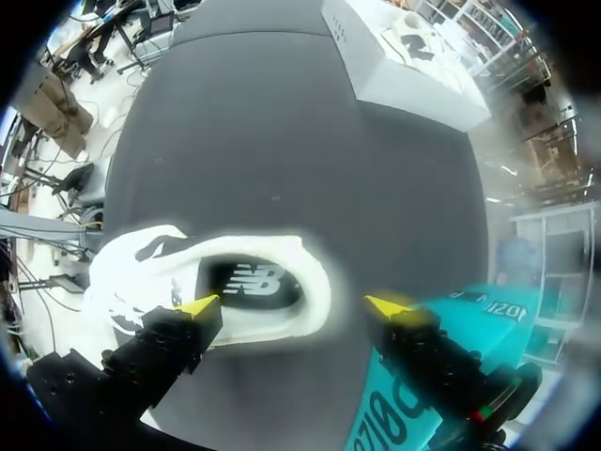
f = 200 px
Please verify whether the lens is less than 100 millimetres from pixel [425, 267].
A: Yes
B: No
B: No
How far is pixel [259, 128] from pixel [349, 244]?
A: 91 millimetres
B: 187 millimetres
B: 187 millimetres
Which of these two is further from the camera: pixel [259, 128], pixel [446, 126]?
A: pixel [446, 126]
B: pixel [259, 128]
A: pixel [446, 126]
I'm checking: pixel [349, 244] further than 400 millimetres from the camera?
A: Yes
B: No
B: No
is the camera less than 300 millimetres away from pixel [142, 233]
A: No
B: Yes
B: Yes
